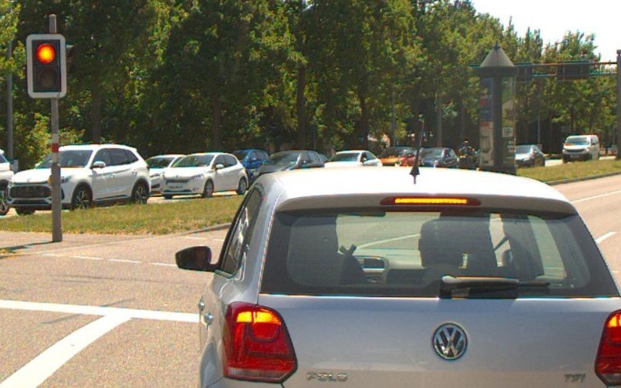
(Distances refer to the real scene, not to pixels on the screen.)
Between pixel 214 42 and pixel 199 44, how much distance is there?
233 cm

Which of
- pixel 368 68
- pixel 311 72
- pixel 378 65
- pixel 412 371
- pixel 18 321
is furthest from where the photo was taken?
pixel 378 65

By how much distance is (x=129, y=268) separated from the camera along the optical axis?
15.8m

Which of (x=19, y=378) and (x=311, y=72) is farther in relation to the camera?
(x=311, y=72)

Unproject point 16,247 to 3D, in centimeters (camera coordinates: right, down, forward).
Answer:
(-440, 78, 1804)

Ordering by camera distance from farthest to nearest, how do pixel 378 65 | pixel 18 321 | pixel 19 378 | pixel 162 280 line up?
1. pixel 378 65
2. pixel 162 280
3. pixel 18 321
4. pixel 19 378

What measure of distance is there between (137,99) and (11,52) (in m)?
12.6

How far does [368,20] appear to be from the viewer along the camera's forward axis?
6426 cm

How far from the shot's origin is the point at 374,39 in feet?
197

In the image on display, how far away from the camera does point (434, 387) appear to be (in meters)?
4.04

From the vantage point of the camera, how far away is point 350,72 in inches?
2380

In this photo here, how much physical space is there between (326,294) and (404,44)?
2384 inches

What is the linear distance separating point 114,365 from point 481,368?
5280 millimetres

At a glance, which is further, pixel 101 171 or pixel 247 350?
pixel 101 171

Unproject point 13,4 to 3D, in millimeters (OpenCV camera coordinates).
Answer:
(-11442, -6933, 46120)

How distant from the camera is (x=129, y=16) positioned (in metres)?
44.5

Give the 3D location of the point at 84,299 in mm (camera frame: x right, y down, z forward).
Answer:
(-2368, 1055, 12654)

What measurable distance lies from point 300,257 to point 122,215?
68.6 ft

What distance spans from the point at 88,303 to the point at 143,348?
2.79 m

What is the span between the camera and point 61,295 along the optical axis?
12.9 metres

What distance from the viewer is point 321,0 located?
193 feet

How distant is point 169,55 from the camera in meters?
54.1

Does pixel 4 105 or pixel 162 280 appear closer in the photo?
pixel 162 280
